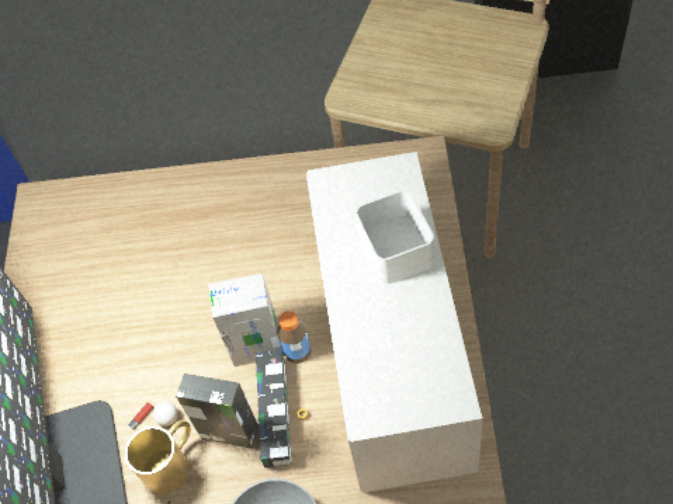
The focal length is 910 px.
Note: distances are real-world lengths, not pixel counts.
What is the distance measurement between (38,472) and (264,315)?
1.315 ft

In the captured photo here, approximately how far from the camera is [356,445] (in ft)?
4.074

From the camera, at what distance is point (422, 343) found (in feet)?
4.260

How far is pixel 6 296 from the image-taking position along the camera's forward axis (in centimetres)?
140.9

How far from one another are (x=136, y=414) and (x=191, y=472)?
140 mm

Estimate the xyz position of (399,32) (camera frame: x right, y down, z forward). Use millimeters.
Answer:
(151, -523, 2171)

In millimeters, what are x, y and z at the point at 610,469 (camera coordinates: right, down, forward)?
(610, 485, 2002)

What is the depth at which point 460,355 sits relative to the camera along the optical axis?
1281 mm

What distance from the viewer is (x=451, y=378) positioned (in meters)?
1.264

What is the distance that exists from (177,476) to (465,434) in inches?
18.20

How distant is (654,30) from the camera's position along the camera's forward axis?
2722mm

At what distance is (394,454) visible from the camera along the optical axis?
4.226ft

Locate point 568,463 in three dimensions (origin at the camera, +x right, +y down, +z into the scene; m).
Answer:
(0.520, 0.476, 2.019)

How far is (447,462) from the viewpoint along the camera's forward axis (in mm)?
1347

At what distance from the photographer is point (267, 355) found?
1510 mm
